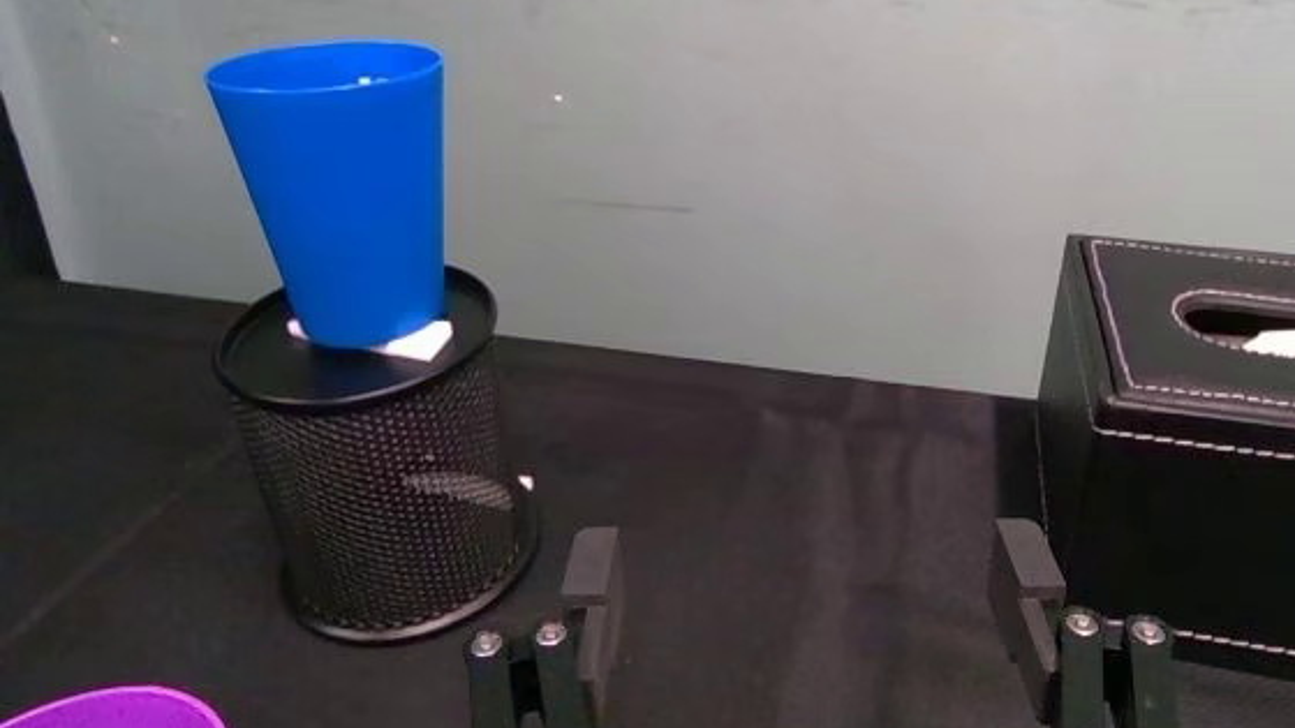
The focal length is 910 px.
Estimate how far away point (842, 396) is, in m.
0.424
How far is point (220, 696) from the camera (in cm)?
27.4
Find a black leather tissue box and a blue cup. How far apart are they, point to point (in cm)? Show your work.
Black leather tissue box: at (1282, 504), depth ≈ 26.1 cm
Blue cup: at (331, 123), depth ≈ 23.5 cm
Offset in the image plane ≈ 28.3 cm
Depth offset = 26.1 - 23.5 = 2.6 cm
Straight-line distance = √(offset in the image plane² + depth offset²) = √(28.3² + 2.6²) = 28.4 cm
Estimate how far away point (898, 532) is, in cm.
34.2
